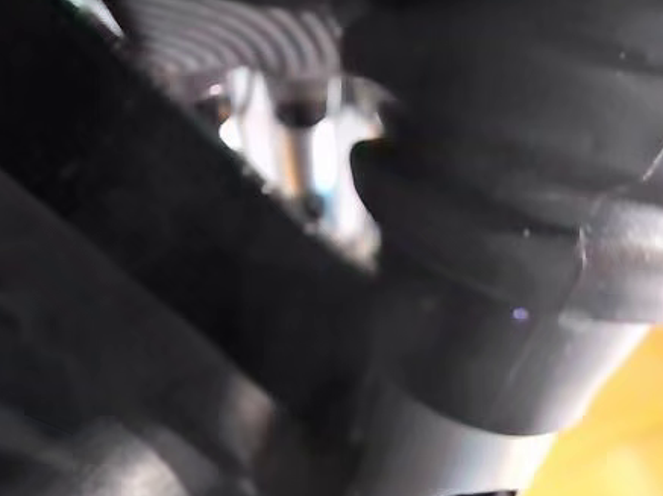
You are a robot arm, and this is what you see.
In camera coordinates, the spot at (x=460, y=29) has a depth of 6.1 centimetres.
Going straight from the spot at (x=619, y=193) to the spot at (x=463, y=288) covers 2.0 centimetres.
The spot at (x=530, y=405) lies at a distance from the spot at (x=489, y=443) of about 0.7 centimetres.
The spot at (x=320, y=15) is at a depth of 8.0 centimetres.
